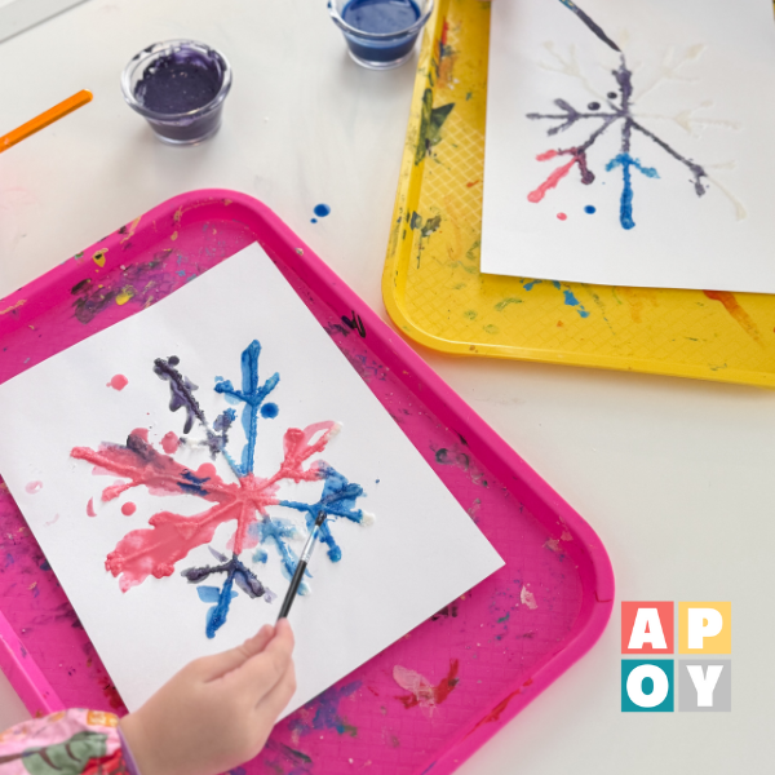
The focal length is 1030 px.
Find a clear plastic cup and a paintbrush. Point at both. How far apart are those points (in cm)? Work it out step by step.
Clear plastic cup: at (181, 98), depth ≈ 72.7 cm
Paintbrush: at (301, 567), depth ≈ 62.4 cm
Offset in the image plane ≈ 32.8 cm
Depth offset = 72.7 - 62.4 = 10.3 cm
Total distance = √(offset in the image plane² + depth offset²) = √(32.8² + 10.3²) = 34.4 cm
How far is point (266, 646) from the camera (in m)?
0.591
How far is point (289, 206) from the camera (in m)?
0.729
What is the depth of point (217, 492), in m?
0.650
